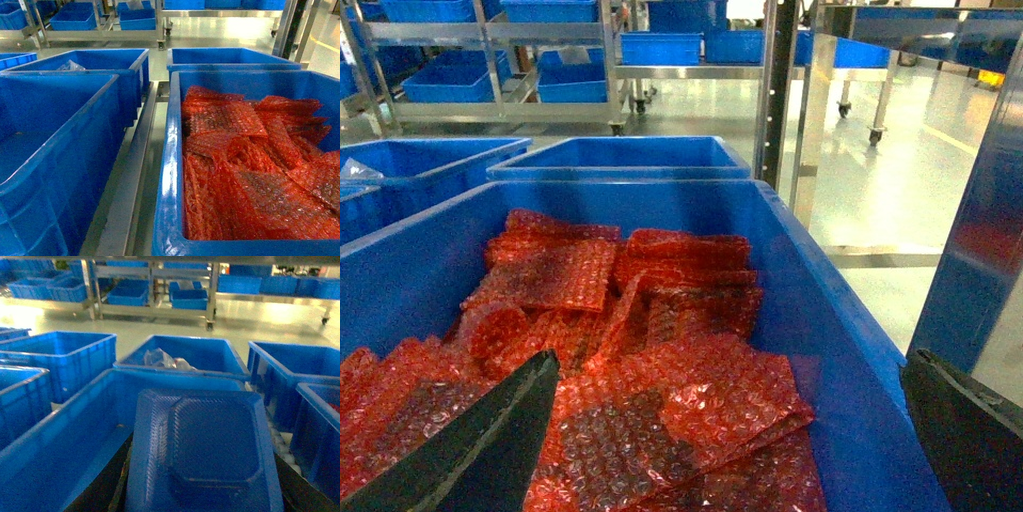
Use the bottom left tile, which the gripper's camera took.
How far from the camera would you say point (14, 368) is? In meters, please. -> 0.514 m
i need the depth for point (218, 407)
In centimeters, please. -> 6.7 cm
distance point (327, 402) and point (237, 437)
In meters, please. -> 0.535 m
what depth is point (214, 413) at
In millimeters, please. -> 66 mm
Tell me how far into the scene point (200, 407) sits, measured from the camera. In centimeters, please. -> 6.6 cm
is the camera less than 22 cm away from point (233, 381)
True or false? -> false
